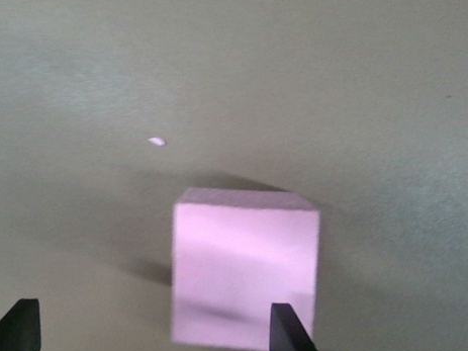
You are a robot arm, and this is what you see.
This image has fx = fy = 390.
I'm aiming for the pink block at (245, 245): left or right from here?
right
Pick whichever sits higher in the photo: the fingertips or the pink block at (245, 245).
the pink block at (245, 245)
